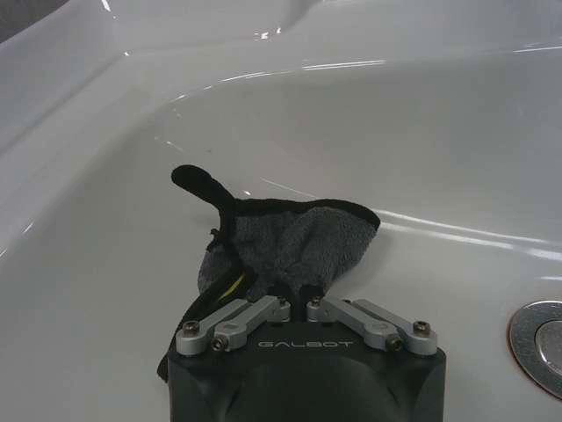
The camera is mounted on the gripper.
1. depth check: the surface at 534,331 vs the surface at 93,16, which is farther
The surface at 93,16
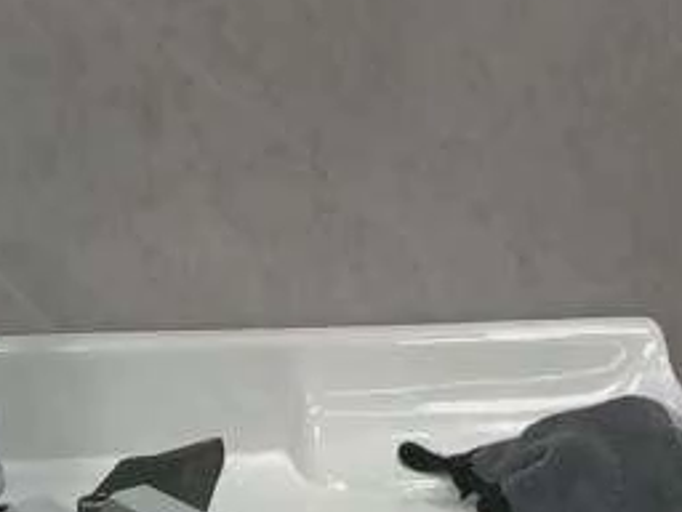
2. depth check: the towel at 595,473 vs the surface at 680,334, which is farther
The surface at 680,334
